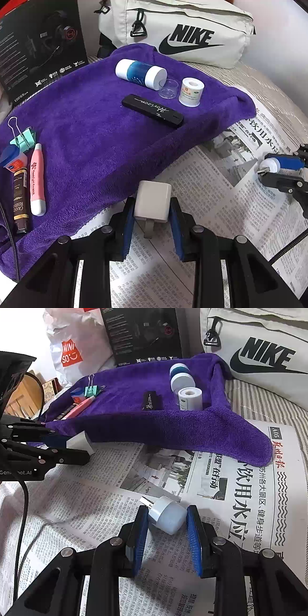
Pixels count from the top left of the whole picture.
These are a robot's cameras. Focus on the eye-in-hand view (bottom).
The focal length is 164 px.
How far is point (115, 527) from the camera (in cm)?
12.8
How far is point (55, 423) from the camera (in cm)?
19.9
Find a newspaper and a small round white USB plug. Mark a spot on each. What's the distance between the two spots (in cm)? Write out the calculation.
Newspaper: at (244, 500), depth ≈ 12.3 cm
Small round white USB plug: at (169, 519), depth ≈ 10.5 cm
Difference in the image plane ≈ 6.3 cm
Depth difference = 12.3 - 10.5 = 1.8 cm
Distance = √(difference in the image plane² + depth difference²) = √(6.3² + 1.8²) = 6.6 cm
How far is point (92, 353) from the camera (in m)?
0.350
